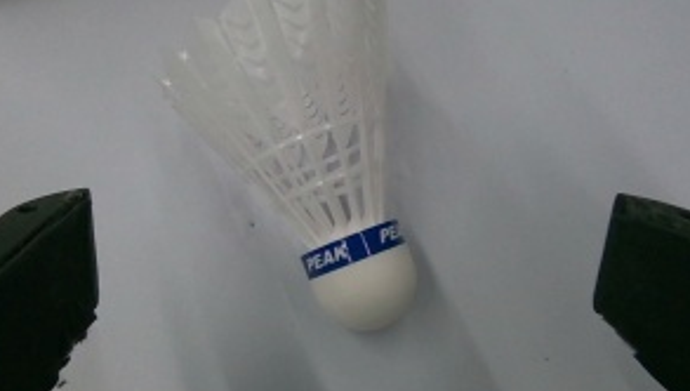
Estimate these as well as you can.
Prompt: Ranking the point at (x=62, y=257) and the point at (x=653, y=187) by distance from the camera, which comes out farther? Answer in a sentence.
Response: The point at (x=653, y=187) is the farther one.

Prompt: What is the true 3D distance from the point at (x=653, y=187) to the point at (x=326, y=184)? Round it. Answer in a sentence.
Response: I'd say 10 cm.

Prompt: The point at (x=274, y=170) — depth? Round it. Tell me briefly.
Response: Around 12 cm.

